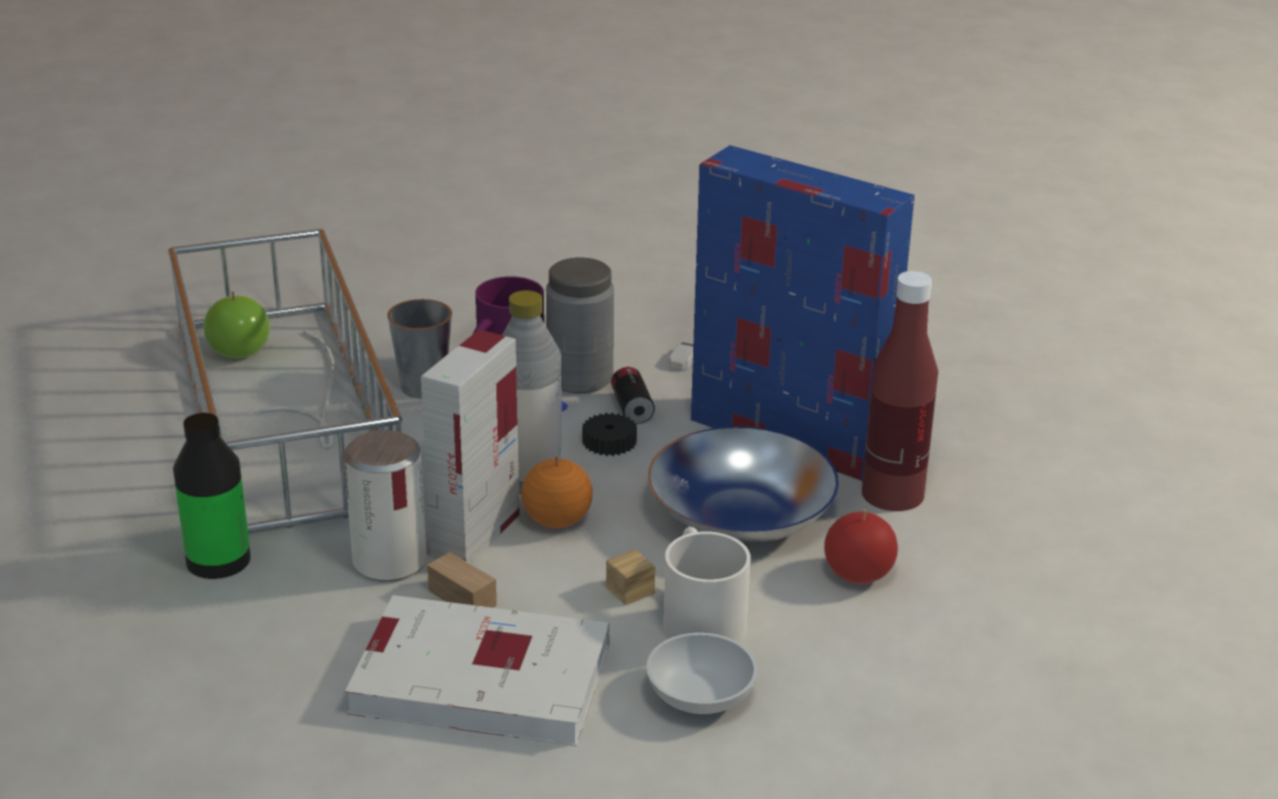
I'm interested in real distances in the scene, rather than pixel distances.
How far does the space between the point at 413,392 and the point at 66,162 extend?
2.565ft

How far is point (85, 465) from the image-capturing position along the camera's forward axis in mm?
1782

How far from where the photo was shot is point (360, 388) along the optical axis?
6.223ft

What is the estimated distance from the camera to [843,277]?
1687 millimetres

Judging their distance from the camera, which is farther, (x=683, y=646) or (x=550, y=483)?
(x=550, y=483)

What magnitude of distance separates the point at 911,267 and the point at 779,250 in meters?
0.498

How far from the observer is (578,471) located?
5.525ft

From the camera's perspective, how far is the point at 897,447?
5.573ft

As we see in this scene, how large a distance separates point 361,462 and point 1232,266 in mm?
1148

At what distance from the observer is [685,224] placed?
2.266 metres

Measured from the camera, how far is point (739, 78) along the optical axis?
2691 mm

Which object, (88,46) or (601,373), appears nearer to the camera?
(601,373)

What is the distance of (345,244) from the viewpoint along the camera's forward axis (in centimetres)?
220.5

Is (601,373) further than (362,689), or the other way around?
(601,373)

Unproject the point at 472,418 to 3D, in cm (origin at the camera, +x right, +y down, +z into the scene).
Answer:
(-14.4, 1.7, 158.7)

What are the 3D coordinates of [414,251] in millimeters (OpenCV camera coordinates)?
(-267, -177, 2191)

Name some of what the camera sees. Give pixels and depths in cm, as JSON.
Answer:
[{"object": "cup", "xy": [418, 340], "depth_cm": 185.4}, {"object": "box", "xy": [471, 444], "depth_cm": 159.7}]

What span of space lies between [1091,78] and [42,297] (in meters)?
1.528
